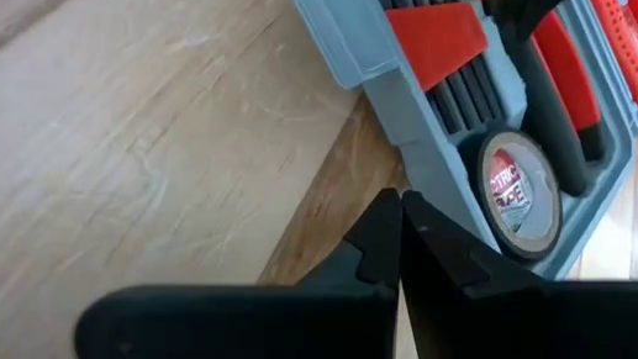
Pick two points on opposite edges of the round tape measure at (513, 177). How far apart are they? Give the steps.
True size ≈ 4.4 cm
Endpoints: (496, 131), (542, 257)
Size in pixels = √((542 − 496)² + (257 − 131)²) = 134 px
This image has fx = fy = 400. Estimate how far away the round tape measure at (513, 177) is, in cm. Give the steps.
Distance from the camera = focal length × true size / size in pixels = 400 × 4.4 / 134 = 13.1 cm
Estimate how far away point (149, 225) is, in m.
0.086
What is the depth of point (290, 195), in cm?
10.8
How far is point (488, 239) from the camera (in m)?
0.116
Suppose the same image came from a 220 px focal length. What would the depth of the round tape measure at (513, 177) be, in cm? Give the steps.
Distance from the camera = focal length × true size / size in pixels = 220 × 4.4 / 134 = 7.2 cm
